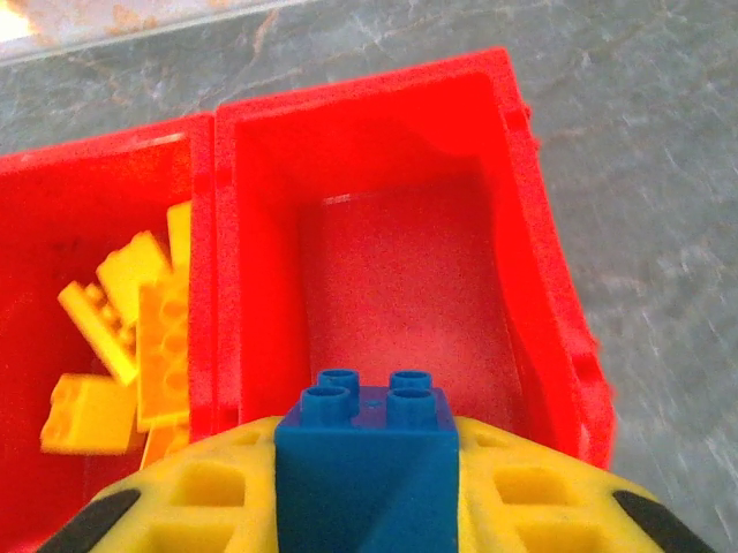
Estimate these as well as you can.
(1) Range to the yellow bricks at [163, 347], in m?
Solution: 0.190 m
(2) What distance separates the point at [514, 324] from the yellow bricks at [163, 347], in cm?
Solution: 15.1 cm
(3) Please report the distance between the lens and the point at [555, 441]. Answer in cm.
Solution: 16.1 cm
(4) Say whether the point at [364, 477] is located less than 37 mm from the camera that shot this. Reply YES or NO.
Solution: NO
